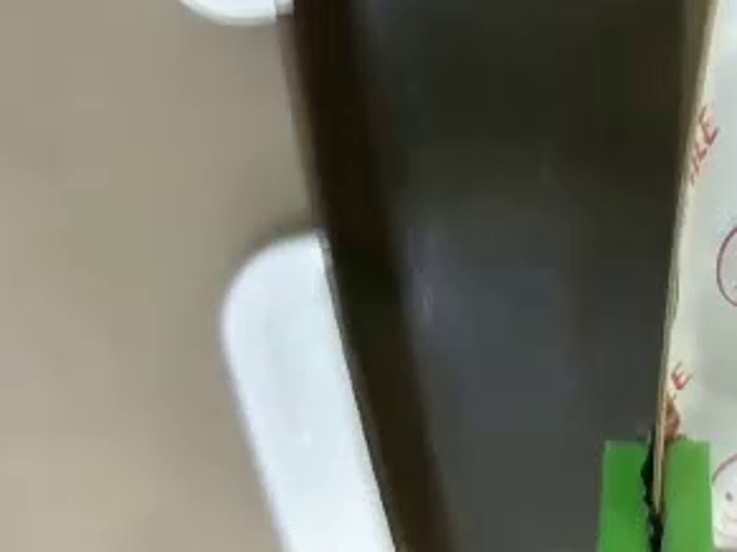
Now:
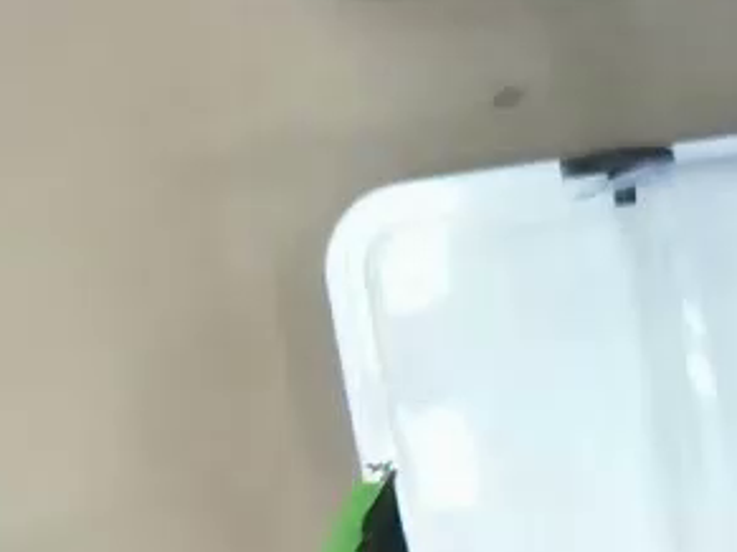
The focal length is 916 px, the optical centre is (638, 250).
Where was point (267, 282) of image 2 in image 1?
[163, 330]
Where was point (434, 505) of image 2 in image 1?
[346, 526]
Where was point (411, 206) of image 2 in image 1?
[304, 267]
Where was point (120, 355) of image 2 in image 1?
[27, 405]
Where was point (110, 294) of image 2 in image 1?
[7, 348]
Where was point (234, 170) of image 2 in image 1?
[115, 221]
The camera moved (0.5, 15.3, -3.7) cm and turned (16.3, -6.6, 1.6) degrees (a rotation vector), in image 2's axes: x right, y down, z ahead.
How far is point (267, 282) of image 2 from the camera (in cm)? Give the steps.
Same point in image 1: (163, 330)
Lens distortion: too large to triangulate
Depth by eye ≈ 46.2 cm
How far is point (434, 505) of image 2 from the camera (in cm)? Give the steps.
Same point in image 1: (346, 526)
Lens distortion: too large to triangulate
Depth by eye ≈ 47.1 cm
